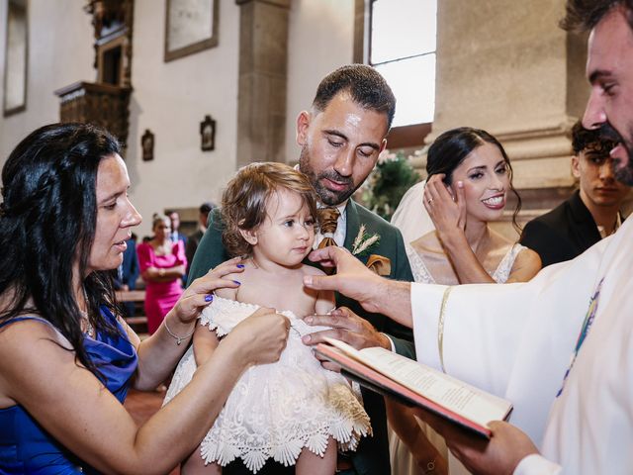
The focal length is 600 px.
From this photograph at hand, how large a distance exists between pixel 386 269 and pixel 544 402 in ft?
2.14

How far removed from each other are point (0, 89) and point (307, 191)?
1767 cm

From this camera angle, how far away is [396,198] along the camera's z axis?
4.76 meters

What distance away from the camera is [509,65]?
4359 mm

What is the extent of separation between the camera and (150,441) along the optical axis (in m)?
1.49

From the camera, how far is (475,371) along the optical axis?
6.27 feet

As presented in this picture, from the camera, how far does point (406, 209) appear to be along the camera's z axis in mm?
3867

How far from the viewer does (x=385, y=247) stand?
7.25 feet

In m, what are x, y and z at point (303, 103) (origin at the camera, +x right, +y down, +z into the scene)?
(-0.19, -1.94, 8.73)

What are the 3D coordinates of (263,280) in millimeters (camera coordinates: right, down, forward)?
(-178, 145, 2025)

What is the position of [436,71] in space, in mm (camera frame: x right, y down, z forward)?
(967, -1333, 4848)

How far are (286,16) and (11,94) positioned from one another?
11051 millimetres

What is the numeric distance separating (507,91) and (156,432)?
3.72 m

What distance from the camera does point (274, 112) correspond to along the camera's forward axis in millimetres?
8969

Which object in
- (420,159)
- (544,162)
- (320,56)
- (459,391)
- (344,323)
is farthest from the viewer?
(320,56)

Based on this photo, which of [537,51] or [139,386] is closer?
[139,386]

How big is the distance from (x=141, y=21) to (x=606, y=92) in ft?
37.2

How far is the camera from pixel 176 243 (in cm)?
692

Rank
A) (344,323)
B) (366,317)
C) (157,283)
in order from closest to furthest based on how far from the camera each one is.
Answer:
(344,323), (366,317), (157,283)

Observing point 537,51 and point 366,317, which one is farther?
point 537,51

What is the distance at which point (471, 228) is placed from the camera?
3072 mm

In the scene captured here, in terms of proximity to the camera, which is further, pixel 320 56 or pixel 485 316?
pixel 320 56

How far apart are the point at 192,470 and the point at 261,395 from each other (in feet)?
0.99
